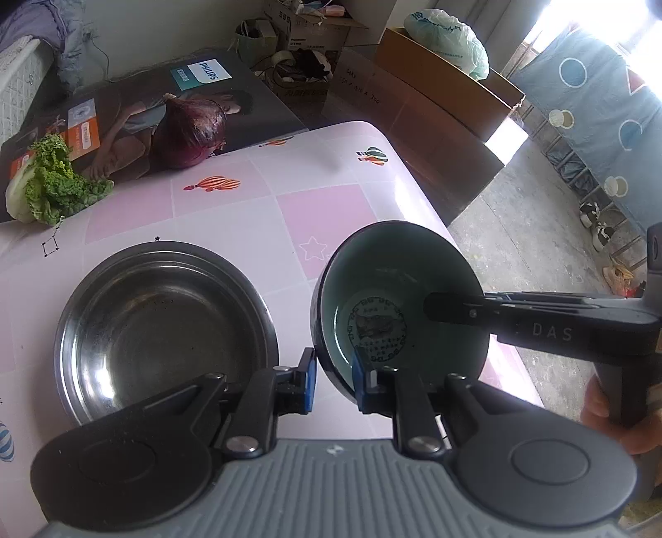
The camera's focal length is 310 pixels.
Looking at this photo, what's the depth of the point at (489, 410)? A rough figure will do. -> 7 centimetres
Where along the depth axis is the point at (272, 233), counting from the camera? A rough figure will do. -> 29 centimetres
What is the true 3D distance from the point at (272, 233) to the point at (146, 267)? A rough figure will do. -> 13 centimetres
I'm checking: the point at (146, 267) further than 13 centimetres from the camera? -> yes
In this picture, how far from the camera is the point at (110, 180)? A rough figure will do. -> 32 centimetres
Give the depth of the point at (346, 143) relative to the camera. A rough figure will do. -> 39 centimetres
